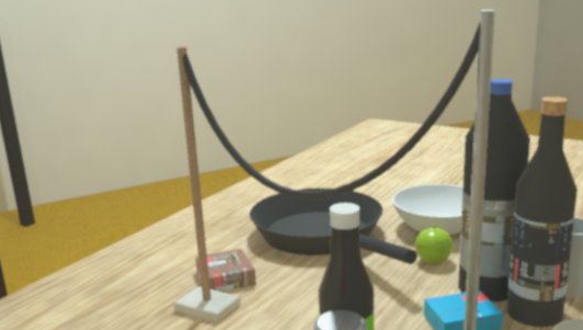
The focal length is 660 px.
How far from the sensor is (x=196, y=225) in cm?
90.4

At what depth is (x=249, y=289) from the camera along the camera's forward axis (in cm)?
99.5

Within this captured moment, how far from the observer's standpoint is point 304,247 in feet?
3.564

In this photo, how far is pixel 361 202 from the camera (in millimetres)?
1243

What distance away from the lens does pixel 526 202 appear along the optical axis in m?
0.813

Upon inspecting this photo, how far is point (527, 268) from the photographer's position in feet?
2.731

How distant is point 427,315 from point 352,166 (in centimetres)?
72.0

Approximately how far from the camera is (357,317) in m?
0.644

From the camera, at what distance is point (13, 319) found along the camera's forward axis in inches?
37.37

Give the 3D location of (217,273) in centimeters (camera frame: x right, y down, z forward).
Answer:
(-11.1, 16.4, 99.3)

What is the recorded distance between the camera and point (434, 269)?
3.371 ft

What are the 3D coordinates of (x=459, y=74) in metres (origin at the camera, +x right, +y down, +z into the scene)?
(0.170, -0.092, 0.659)

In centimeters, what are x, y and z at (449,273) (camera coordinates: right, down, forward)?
(24.9, 17.0, 101.0)
